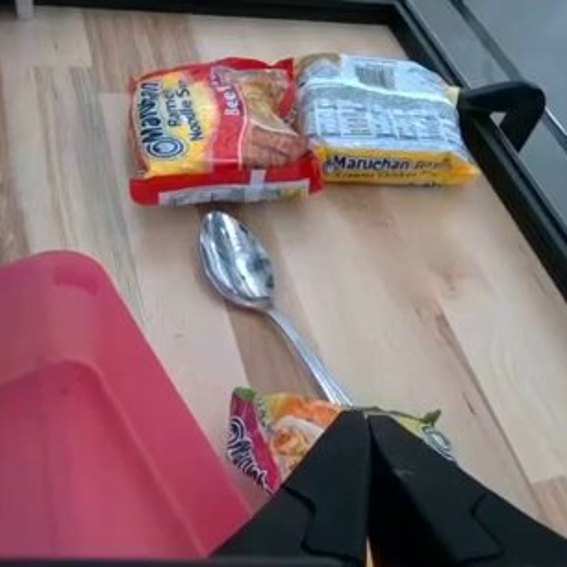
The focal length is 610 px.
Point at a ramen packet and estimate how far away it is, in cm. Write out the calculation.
Position in the image: (223, 151)
Endpoints: (131, 134), (290, 127)
Span in pixels = √((290 − 131)² + (134 − 127)²) = 159 px
True span ≈ 9.3 cm
Depth = focal length × true span / span in pixels = 610 × 9.3 / 159 = 35.7 cm
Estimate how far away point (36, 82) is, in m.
0.401
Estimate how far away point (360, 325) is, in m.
0.351
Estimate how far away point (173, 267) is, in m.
0.342
